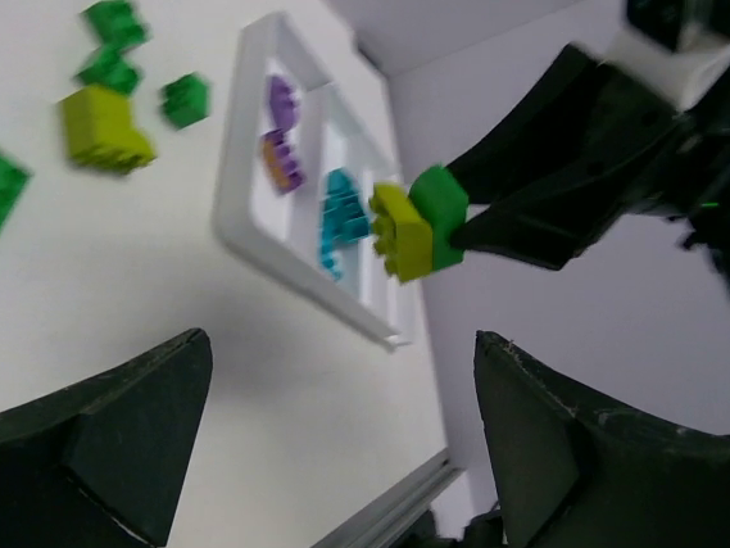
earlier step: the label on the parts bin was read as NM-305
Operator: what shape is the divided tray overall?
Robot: rectangular
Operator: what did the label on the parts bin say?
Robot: NM-305
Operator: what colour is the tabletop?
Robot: white
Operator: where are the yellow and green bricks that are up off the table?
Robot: between the black gripper's fingers
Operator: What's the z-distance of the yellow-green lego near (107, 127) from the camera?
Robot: approximately 31.7 centimetres
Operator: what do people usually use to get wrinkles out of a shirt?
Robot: an iron
